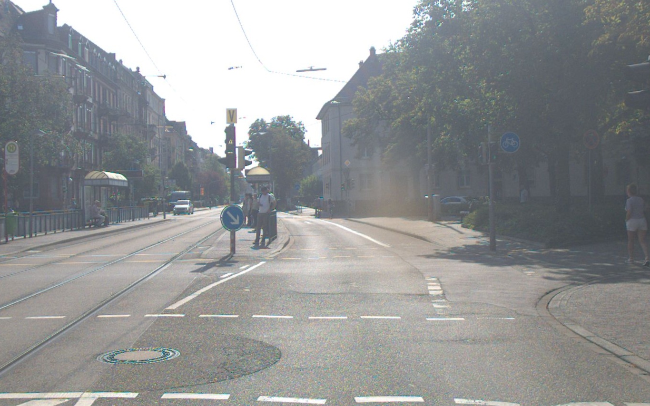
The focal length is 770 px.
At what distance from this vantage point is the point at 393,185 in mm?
74912

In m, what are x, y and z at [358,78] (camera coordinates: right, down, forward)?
(3.37, -12.13, 78.25)

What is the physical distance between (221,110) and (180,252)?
4179 millimetres

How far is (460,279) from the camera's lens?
46.9ft

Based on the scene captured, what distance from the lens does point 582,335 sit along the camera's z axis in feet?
28.4

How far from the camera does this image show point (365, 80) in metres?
77.8

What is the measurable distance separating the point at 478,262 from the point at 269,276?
522 centimetres

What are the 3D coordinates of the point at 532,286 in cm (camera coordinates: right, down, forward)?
(354, 136, 1325)

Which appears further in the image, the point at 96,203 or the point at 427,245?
the point at 96,203

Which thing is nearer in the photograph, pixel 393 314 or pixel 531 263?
pixel 393 314

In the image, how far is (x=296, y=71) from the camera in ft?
140

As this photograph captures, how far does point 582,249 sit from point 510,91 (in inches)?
288

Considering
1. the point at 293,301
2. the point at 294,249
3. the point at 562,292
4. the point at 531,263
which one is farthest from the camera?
the point at 294,249

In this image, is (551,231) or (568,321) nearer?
(568,321)

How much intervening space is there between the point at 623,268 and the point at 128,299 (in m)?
9.83

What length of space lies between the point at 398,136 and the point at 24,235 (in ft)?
109

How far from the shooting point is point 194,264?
17.8 meters

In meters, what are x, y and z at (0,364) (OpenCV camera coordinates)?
(-2.99, 1.42, 7.05)

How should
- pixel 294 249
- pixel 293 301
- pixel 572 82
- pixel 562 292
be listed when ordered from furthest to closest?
pixel 572 82 → pixel 294 249 → pixel 562 292 → pixel 293 301

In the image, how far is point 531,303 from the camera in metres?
11.2

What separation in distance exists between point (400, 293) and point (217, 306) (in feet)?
10.6

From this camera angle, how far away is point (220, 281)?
45.9ft

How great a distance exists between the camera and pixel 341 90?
253 feet
